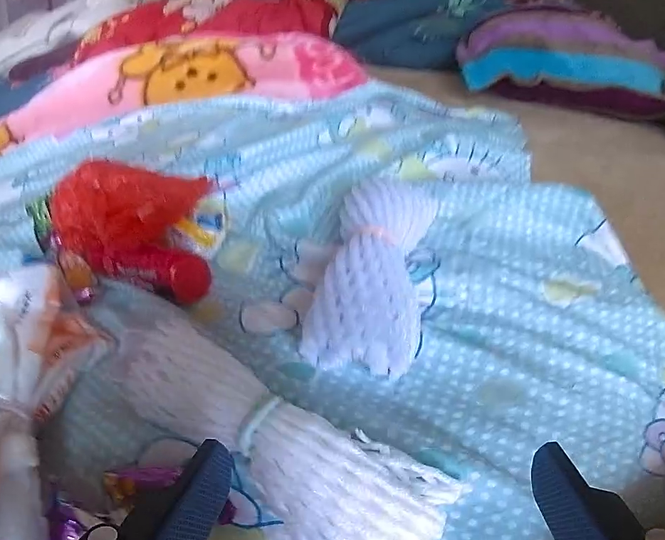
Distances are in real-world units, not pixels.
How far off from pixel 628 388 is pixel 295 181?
26.8 centimetres

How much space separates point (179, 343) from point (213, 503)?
79 mm

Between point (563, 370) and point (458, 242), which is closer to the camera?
point (563, 370)

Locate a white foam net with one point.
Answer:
(357, 478)

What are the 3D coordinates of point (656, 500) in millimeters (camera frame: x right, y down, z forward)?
(140, 96, 131)

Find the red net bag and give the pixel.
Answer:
(113, 214)

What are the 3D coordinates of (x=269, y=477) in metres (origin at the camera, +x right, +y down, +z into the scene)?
(-0.021, 0.065, 0.127)

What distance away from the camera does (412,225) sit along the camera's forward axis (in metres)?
0.248

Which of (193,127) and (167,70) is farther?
(167,70)

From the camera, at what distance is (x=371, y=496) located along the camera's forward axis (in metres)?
0.120

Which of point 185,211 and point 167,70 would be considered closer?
point 185,211

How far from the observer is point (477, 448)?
159mm

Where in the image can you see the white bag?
(1, 427)

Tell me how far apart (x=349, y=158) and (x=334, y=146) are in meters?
0.031

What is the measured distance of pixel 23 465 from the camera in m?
0.117

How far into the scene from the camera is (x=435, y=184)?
0.300 meters

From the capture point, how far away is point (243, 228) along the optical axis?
11.67 inches

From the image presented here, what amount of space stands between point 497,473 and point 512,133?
0.432m

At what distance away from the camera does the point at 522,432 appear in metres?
0.160

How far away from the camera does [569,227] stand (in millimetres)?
255
